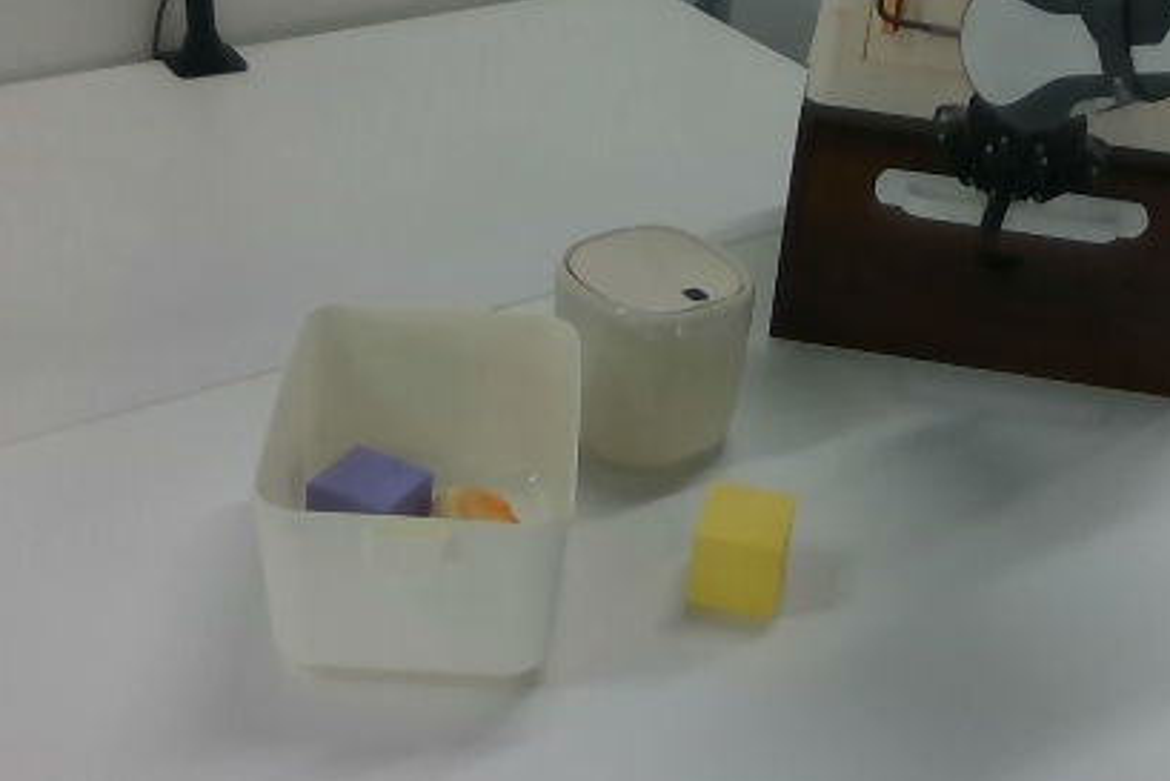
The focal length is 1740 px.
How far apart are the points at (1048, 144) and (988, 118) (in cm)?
4.5
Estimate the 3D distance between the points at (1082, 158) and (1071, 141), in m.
0.024
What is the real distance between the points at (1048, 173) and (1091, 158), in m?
0.043
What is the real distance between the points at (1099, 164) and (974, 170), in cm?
8.8
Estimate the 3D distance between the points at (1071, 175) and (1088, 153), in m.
0.020
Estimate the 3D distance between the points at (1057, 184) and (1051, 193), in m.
0.010
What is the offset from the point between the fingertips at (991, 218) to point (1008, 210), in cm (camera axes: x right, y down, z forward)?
0.9, -0.4, -2.1
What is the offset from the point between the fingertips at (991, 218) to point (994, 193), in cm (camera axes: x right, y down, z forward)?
-0.5, -1.4, -3.9
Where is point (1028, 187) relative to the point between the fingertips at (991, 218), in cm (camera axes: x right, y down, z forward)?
1.9, -1.8, -4.4
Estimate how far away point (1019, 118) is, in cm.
99.8
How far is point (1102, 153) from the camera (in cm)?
121.9
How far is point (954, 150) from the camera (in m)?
1.236
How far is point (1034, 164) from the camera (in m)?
1.222
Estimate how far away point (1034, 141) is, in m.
1.207
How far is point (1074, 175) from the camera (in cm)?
122.8
